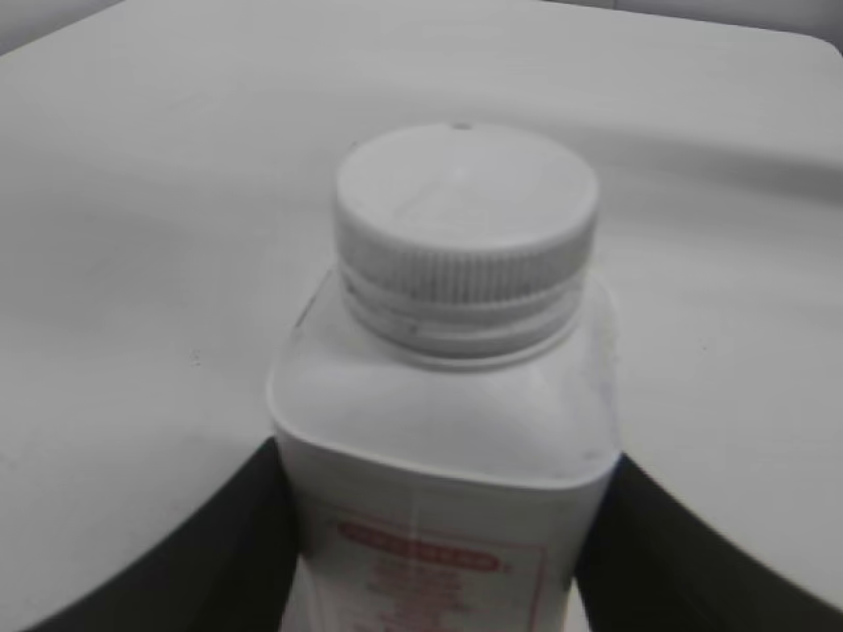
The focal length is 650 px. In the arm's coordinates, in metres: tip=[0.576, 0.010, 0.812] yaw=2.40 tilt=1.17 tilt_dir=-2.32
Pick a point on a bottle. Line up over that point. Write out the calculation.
Bottle: pixel (448, 461)
Spot straight below the gripper: (436, 486)
Gap right in the picture ≈ 0.001 m
Gap up in the picture ≈ -0.013 m (measured parallel to the ground, though from here the point appears above the landing spot)
Picture right, in the arm's axes = (cos(yaw), sin(yaw)) = (cos(2.40), sin(2.40)) = (-0.737, 0.675)
Picture up, in the arm's axes = (-sin(yaw), cos(yaw)) = (-0.675, -0.737)
Move = gap right × picture right + gap up × picture up = 0.001 × (-0.737, 0.675) + (-0.013) × (-0.675, -0.737) = (0.008, 0.010) m
New position = tip + move = (0.576, 0.010) + (0.008, 0.010) = (0.584, 0.020) m
Distance to move = √(0.008² + 0.010²) = 0.013 m
Lined up to begin with (within 0.02 m)? 0.013 < 0.02, so yes
